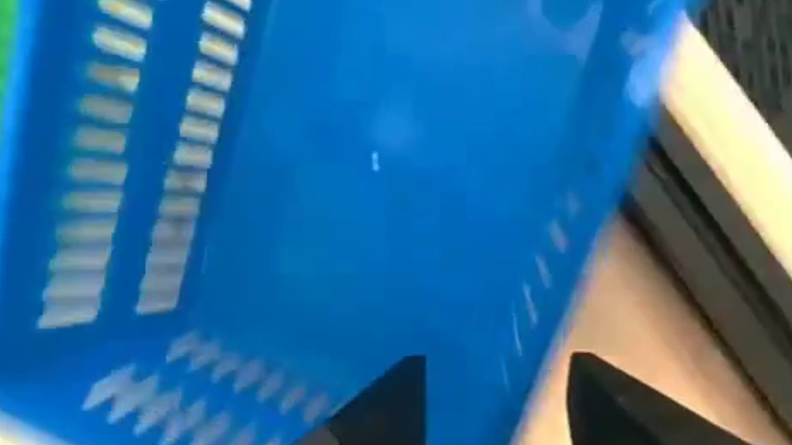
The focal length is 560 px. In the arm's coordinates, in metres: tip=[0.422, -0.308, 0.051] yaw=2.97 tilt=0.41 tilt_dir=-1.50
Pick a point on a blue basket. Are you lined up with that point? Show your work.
Blue basket: at (315, 154)
Where the gripper would land: (500, 358)
Gap right in the image ≈ -0.049 m
Gap up in the image ≈ 0.053 m
Image right, in the arm's axes = (cos(yaw), sin(yaw)) = (cos(2.97), sin(2.97)) = (-0.985, 0.171)
Image up, in the arm's axes = (-sin(yaw), cos(yaw)) = (-0.171, -0.985)
Move = gap right * image right + gap up * image up = -0.049 * (-0.985, 0.171) + 0.053 * (-0.171, -0.985) = (0.039, -0.061) m
Goal = tip + move = (0.422, -0.308) + (0.039, -0.061) = (0.461, -0.369) m
Length of the move = sqrt(0.039^2 + (-0.061)^2) = 0.072 m
Lined up (within 0.02 m)? 0.072 >= 0.02, so no
